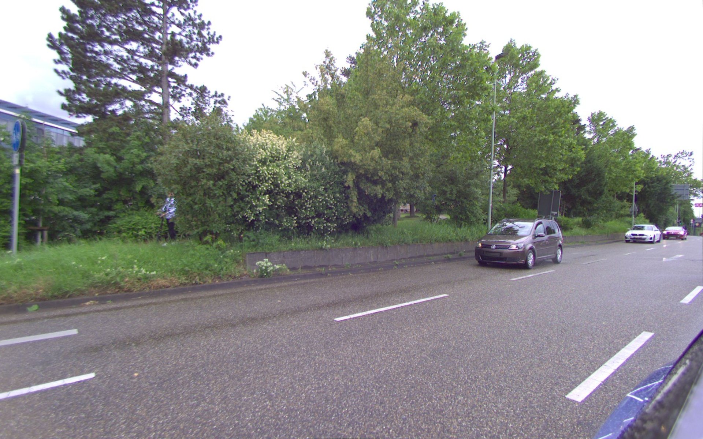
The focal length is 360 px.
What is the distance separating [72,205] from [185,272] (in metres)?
9.71

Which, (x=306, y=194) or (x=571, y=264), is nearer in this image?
(x=306, y=194)

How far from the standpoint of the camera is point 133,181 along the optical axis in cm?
1545

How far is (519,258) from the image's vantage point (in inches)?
448

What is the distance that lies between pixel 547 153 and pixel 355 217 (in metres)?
16.2

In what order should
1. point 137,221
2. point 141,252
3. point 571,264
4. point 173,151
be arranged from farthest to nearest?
point 137,221
point 571,264
point 173,151
point 141,252

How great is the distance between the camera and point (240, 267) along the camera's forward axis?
8.40 metres

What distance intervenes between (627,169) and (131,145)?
1471 inches

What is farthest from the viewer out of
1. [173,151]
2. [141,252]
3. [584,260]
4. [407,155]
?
[584,260]

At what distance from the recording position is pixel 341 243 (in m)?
10.8

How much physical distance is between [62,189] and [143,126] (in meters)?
3.95

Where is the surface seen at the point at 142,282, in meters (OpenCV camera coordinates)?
(-3.90, 1.24, 6.95)

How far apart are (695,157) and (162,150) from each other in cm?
8041

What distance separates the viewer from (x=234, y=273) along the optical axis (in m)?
8.16

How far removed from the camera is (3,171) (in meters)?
11.2

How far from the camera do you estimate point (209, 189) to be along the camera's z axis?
28.6ft

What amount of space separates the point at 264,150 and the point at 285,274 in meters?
3.25

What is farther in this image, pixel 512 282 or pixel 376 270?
pixel 376 270

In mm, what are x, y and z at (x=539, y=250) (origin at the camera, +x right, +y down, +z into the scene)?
(6302, 1090, 11885)

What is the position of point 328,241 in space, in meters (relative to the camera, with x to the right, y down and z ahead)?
(-0.55, 0.74, 10.83)

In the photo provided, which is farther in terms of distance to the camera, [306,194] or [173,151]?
[306,194]

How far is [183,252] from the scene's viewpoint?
8.34 meters

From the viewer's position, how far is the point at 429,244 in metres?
13.5
